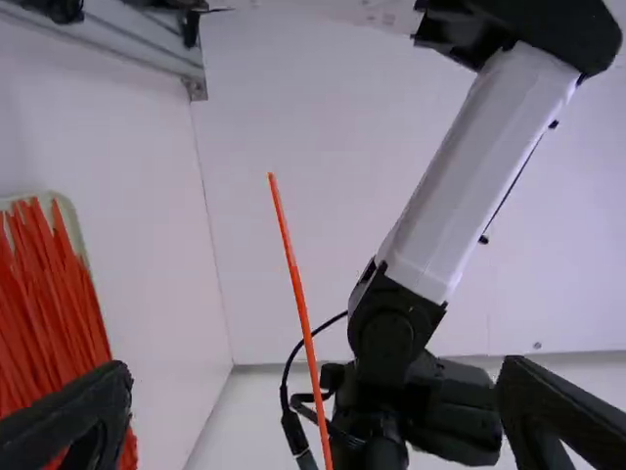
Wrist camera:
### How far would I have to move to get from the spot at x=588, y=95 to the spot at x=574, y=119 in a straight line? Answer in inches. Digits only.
1.9

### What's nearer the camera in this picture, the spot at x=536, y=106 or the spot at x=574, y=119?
spot at x=536, y=106

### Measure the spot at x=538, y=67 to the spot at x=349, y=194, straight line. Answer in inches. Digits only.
22.2

